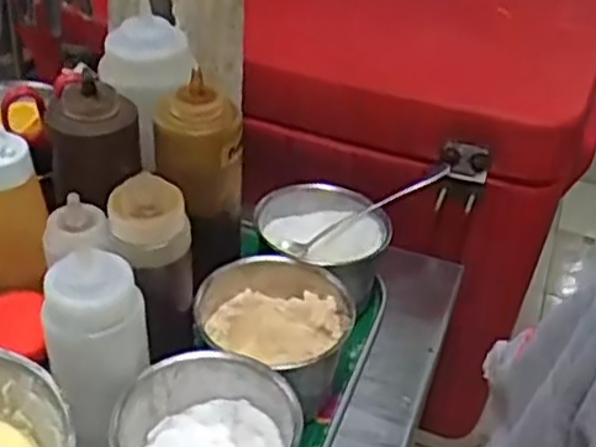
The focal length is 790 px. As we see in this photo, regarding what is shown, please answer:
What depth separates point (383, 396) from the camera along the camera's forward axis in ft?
2.18

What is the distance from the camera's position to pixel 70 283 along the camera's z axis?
1.637 feet

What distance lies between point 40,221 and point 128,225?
0.271ft

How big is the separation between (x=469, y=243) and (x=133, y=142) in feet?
1.52

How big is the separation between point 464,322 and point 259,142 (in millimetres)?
370

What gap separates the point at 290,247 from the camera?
2.395 ft

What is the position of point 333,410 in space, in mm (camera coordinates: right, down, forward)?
(29, 151, 641)

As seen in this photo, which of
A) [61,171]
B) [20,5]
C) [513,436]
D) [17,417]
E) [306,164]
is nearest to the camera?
[513,436]

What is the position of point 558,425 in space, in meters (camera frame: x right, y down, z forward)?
(0.086, 0.067, 0.260)

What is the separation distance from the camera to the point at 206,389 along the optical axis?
57.7 centimetres

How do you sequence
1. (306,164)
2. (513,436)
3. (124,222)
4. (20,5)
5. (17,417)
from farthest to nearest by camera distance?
(306,164), (20,5), (124,222), (17,417), (513,436)

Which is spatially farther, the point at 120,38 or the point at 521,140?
the point at 521,140

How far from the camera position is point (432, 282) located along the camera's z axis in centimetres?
80.4

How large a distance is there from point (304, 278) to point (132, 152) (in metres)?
0.17

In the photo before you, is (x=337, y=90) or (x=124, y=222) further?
(x=337, y=90)

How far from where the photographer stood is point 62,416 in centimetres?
44.5

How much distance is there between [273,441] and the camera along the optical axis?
555 mm

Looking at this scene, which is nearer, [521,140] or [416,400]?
[416,400]

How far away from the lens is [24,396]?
1.546 feet

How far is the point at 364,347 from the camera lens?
69.3 cm

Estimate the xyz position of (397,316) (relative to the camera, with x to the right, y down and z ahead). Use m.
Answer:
(0.096, 0.089, 0.760)

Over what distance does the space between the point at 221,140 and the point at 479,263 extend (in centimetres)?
46.1

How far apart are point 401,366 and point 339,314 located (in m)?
0.09
